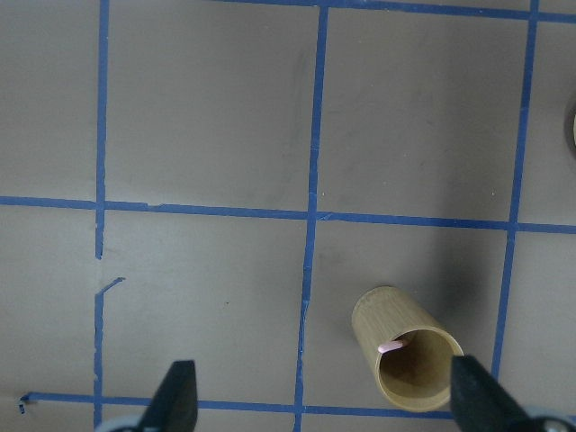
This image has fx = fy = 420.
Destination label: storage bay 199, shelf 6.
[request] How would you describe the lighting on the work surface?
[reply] Rather dim and muted
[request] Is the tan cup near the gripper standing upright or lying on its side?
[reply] The tan cup is lying on its side.
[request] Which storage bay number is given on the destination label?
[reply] Bay 199
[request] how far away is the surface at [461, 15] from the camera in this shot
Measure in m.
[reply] 0.467
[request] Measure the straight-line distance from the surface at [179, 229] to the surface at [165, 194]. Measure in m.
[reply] 0.043
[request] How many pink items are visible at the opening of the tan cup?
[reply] One pink item
